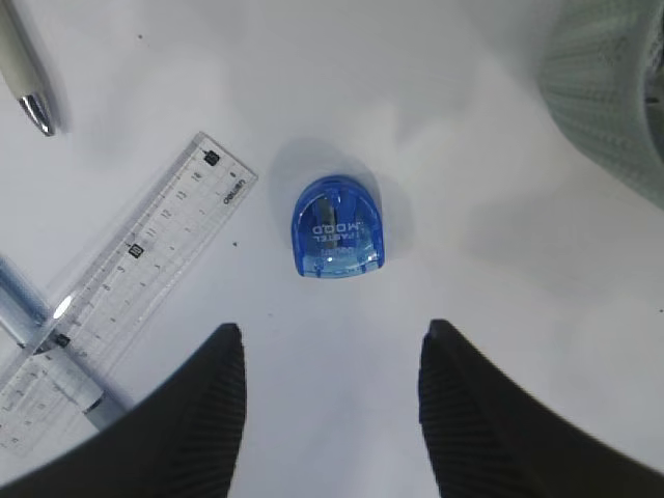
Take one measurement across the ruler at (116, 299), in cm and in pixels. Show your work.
Physical size ≈ 3.2 cm
Edge pixels: (83, 274), (143, 321)
Size in the image = √((143 − 83)² + (321 − 274)²) = 76 px
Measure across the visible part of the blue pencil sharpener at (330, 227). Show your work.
Physical size ≈ 3.5 cm
Edge pixels: (292, 231), (381, 222)
Size in the image = √((381 − 292)² + (231 − 222)²) = 89 px
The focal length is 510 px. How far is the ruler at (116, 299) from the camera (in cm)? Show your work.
Depth = focal length × physical size / size in the image = 510 × 3.2 / 76 = 21.5 cm
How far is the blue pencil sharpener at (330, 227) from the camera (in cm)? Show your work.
Depth = focal length × physical size / size in the image = 510 × 3.5 / 89 = 20.1 cm
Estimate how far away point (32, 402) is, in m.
0.23
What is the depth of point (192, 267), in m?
0.22
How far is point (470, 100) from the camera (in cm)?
20.3
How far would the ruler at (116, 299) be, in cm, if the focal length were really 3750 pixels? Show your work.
Depth = focal length × physical size / size in the image = 3750 × 3.2 / 76 = 157.9 cm
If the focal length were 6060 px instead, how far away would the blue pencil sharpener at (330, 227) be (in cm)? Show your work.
Depth = focal length × physical size / size in the image = 6060 × 3.5 / 89 = 238.3 cm
